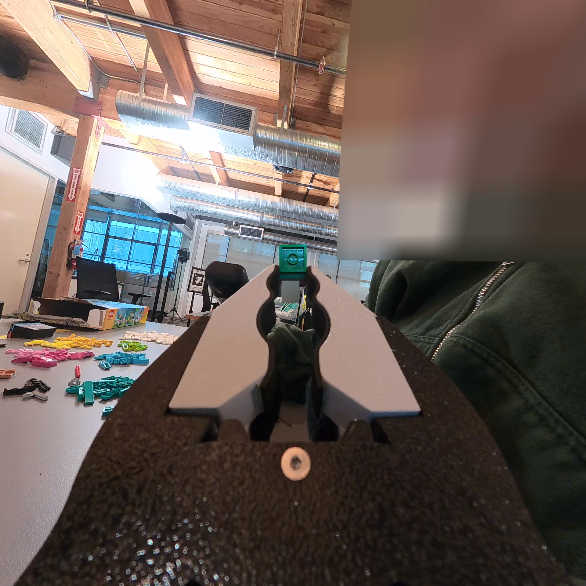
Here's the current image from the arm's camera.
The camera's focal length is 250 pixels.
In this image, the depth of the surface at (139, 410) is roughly 6.3 cm.
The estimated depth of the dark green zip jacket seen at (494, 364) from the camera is 15.6 cm.
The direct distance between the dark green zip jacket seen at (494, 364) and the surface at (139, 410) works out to 19.2 cm.
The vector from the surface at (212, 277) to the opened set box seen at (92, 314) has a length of 59.6 cm.
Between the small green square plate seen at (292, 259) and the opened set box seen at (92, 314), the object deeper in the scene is the opened set box.
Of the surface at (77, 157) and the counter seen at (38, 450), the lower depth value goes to the counter seen at (38, 450).
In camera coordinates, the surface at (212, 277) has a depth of 26.7 cm.
